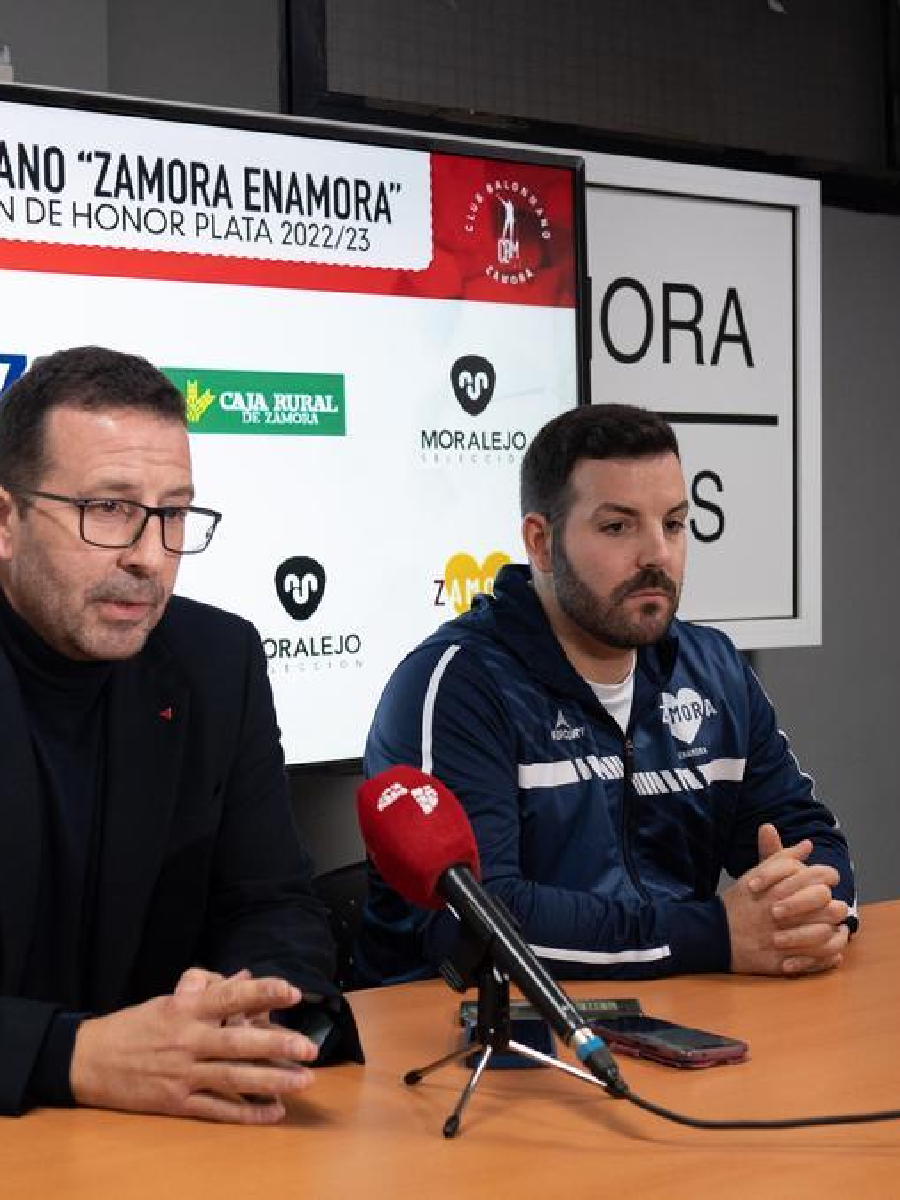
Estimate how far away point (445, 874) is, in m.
1.519
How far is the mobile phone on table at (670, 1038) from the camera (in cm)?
169.7
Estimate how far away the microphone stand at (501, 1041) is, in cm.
154.9
